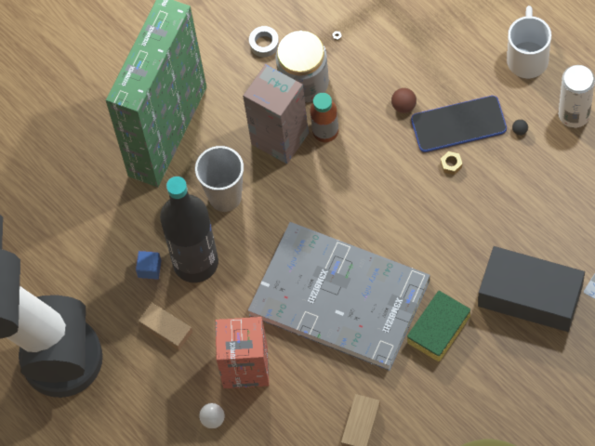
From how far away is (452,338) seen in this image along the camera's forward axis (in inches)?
144.13

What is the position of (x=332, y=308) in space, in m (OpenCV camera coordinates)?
(0.056, 0.139, 3.691)

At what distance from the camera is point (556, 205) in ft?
12.365

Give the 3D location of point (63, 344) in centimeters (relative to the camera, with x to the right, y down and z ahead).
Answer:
(-36.6, 19.0, 357.0)

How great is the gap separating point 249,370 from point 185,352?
14.9 cm

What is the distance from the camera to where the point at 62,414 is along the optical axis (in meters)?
3.670

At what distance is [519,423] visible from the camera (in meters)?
3.621

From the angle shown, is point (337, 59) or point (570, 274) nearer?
point (570, 274)

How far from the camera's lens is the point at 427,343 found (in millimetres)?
3651

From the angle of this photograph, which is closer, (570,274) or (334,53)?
(570,274)

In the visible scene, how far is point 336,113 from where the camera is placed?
377.4cm

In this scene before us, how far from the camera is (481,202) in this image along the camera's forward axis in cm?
377.9

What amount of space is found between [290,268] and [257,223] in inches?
4.38

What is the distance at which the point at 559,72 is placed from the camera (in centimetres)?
386.8

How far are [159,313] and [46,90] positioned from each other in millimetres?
473

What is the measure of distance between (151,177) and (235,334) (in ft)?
1.214

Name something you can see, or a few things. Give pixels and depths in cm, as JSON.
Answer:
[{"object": "box", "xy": [276, 113], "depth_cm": 366.4}]
